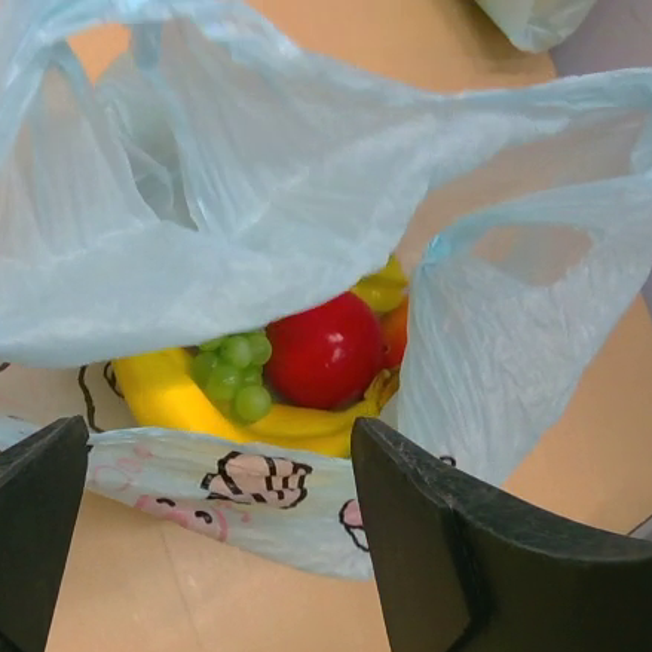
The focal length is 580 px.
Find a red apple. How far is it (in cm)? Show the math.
Position in the image: (324, 363)
Endpoints: (269, 380), (381, 333)
Size in pixels = √((381 − 269)² + (380 − 333)²) = 121 px
Real size ≈ 7.4 cm
Distance from the camera = focal length × real size ÷ size in pixels = 580 × 7.4 ÷ 121 = 35.5 cm
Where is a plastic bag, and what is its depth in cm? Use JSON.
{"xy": [536, 25], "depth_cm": 54.5}
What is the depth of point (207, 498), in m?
0.228
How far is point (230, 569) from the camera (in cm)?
35.2
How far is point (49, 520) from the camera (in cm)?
12.2
